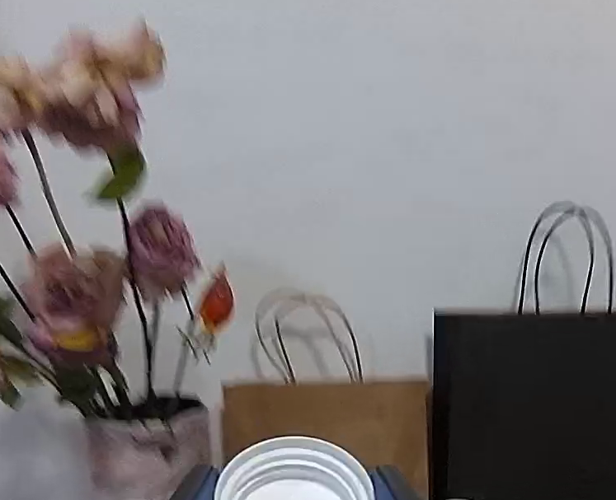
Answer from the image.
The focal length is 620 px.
Question: How far is the spot at x=188, y=217 from where the picture was taken? [inches] Round it.
Answer: 26 inches

Question: Depth reading at the brown paper bag @ x=326, y=418? [inches] Round it.
Answer: 23 inches

Question: How far does the camera sit from the white screw lid @ x=294, y=497? [inches] Round it.
Answer: 6 inches

